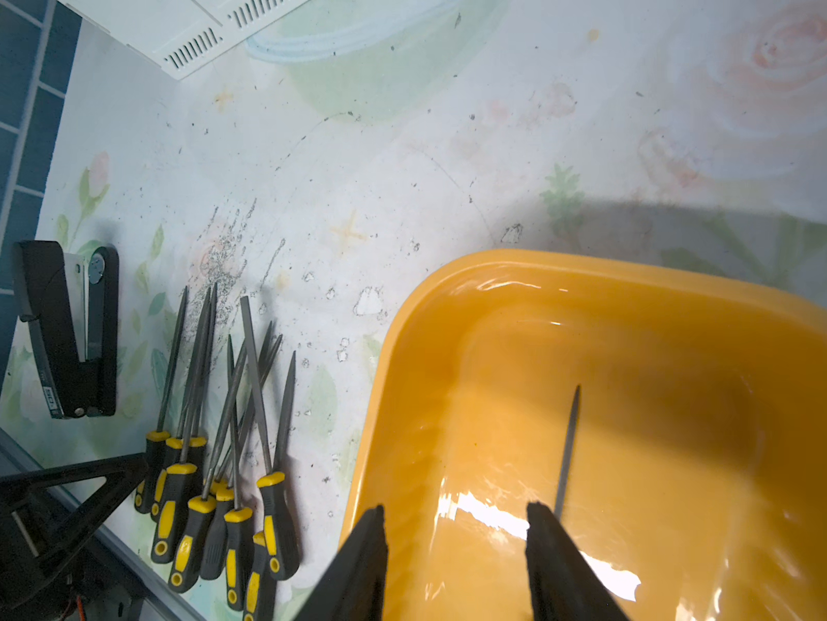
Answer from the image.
tool tip to the black stapler @ <78, 378>:
39.2 centimetres.
